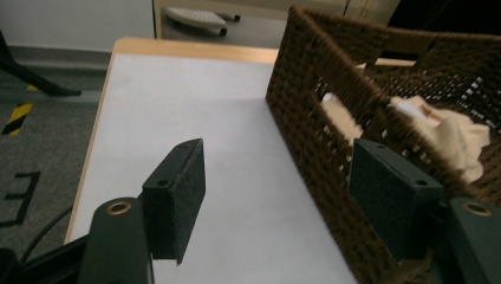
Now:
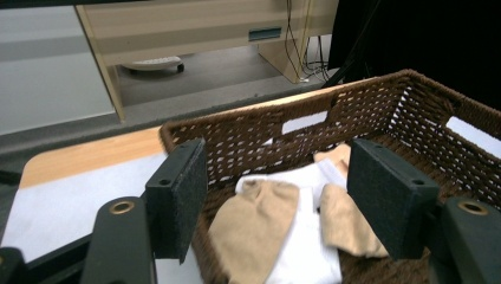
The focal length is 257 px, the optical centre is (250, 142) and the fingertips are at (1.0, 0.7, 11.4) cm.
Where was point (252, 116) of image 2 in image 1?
[363, 29]
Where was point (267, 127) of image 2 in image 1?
[368, 48]
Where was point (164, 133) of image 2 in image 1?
[299, 13]
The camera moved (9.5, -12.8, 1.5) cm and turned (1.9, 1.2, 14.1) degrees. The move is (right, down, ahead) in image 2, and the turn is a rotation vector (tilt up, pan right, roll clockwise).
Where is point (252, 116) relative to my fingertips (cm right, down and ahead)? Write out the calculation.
Match in image 1: (363, 29)
Lens distortion: small
Corrected for the turn = (363, 29) rotated by (-1.9, -1.2, -14.1) degrees = (326, 17)
Disparity in y = 17 - 116 = -99 px
Pixels from centre = 17 - 142 = -125 px
Depth = (focal length × move down - pixels from centre × move ahead) / disparity = (257 × (-12.8) - (-125) × 1.5) / (-99) = (-3289.6 - (-187.5)) / (-99) = -3102.1 / (-99) = 31.3 cm
Right of the camera = (x - centre x) × depth / focal length = (252 - 250) × 31.3 / 257 = 0.2 cm
Down from the camera = (y - centre y) × depth / focal length = (116 - 142) × 31.3 / 257 = -3.2 cm
Offset = (right, down, depth) - fingertips = (0.2, -3.2, 31.3) - (1.0, 0.7, 11.4) = (-0.8, -3.9, 19.9) cm
Between the fingers? no
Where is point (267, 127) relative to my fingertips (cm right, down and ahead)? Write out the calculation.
Match in image 1: (368, 48)
Lens distortion: small
Corrected for the turn = (368, 48) rotated by (-1.9, -1.2, -14.1) degrees = (335, 34)
Disparity in y = 34 - 127 = -93 px
Pixels from centre = 34 - 142 = -108 px
Depth = (focal length × move down - pixels from centre × move ahead) / disparity = (257 × (-12.8) - (-108) × 1.5) / (-93) = (-3289.6 - (-162)) / (-93) = -3127.6 / (-93) = 33.6 cm
Right of the camera = (x - centre x) × depth / focal length = (267 - 250) × 33.6 / 257 = 2.2 cm
Down from the camera = (y - centre y) × depth / focal length = (127 - 142) × 33.6 / 257 = -2.0 cm
Offset = (right, down, depth) - fingertips = (2.2, -2.0, 33.6) - (1.0, 0.7, 11.4) = (1.2, -2.7, 22.2) cm
Between the fingers? no
